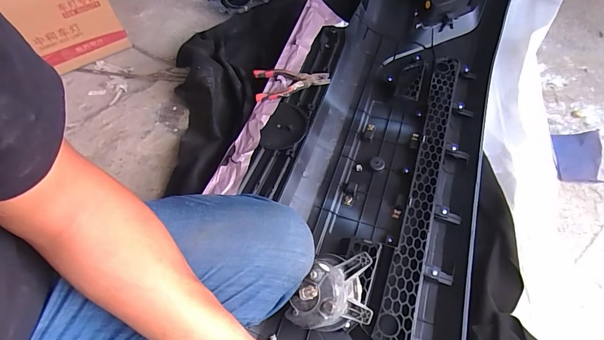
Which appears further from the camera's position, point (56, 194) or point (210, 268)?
point (210, 268)

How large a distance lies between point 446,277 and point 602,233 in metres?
0.399

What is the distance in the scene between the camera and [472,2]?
1001mm

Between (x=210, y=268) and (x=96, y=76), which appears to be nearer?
(x=210, y=268)

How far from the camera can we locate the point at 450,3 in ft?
3.294

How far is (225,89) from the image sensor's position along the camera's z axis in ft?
3.169

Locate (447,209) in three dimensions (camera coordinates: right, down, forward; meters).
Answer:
(0.315, 0.084, 0.752)

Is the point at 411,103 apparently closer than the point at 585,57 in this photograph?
Yes

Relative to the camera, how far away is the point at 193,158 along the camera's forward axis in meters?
0.810

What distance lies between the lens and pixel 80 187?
1.038 feet

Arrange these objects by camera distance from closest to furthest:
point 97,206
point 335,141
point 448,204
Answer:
point 97,206 < point 448,204 < point 335,141

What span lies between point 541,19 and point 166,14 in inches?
48.30

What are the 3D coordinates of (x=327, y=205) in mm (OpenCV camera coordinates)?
(59, 81, 799)

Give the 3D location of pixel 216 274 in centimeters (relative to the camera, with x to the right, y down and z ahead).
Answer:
(-10.4, 12.8, 42.6)

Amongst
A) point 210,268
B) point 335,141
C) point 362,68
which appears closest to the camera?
point 210,268

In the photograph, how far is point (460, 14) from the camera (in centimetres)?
102.1

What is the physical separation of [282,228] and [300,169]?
1.151ft

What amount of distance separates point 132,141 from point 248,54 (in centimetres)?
43.7

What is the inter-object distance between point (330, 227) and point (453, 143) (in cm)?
36.8

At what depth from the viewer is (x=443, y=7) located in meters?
1.011

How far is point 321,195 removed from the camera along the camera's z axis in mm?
801

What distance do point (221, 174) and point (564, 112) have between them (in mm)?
927

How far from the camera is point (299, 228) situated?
47.7cm
